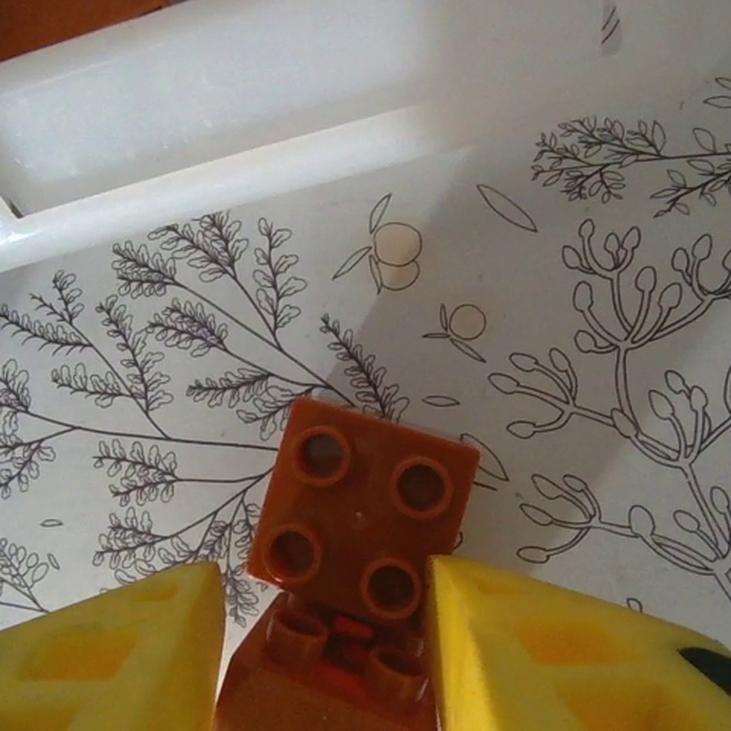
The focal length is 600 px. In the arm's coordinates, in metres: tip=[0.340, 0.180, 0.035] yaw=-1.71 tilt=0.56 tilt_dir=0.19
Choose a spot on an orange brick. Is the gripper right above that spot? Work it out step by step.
Orange brick: at (363, 510)
Where the gripper would land: (332, 581)
Error right in the image ~ 0.005 m
Error up in the image ~ 0.012 m
Image right, in the arm's axes = (cos(yaw), sin(yaw)) = (cos(-1.71), sin(-1.71)) = (-0.139, -0.990)
Image up, in the arm's axes = (-sin(yaw), cos(yaw)) = (0.990, -0.139)
Move = error right * image right + error up * image up = 0.005 * (-0.139, -0.990) + 0.012 * (0.990, -0.139) = (0.011, -0.007) m
Goal = tip + move = (0.340, 0.180) + (0.011, -0.007) = (0.351, 0.173) m
Length of the move = sqrt(0.011**2 + (-0.007)**2) = 0.013 m
Lined up (within 0.02 m)? 0.013 < 0.02, so yes
